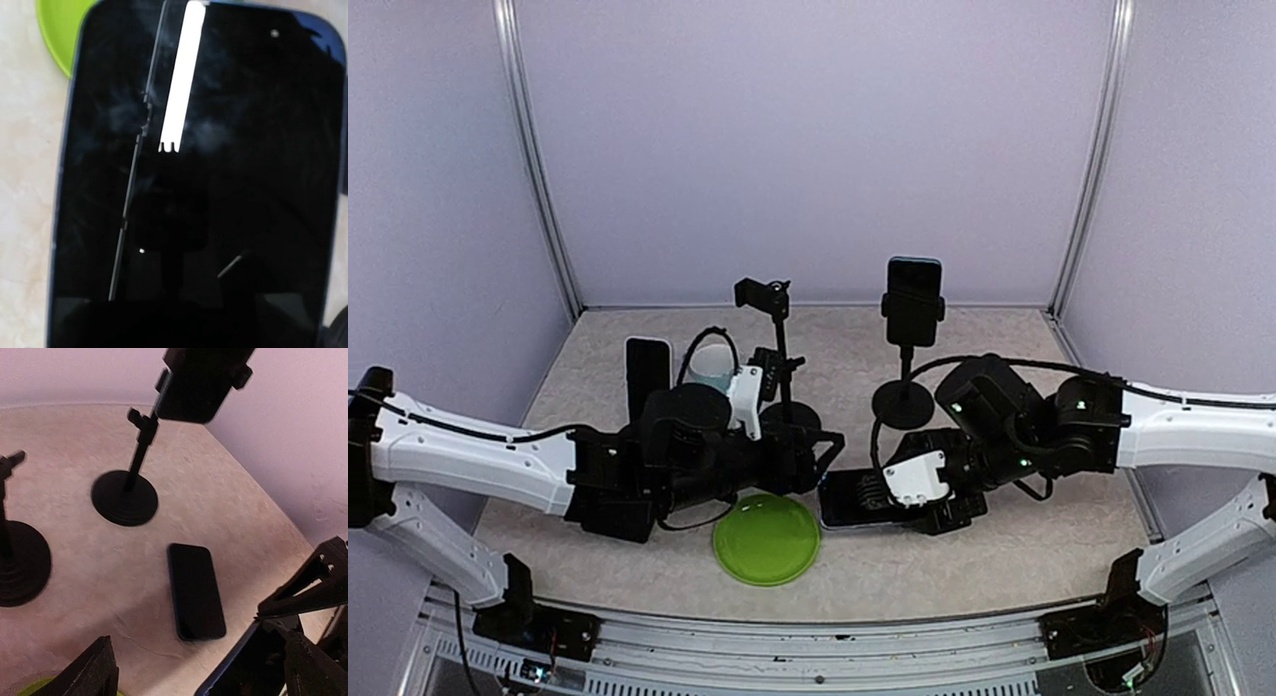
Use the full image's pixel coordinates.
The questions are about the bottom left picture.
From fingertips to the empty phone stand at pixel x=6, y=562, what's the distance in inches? I'd put it at 10.2 in.
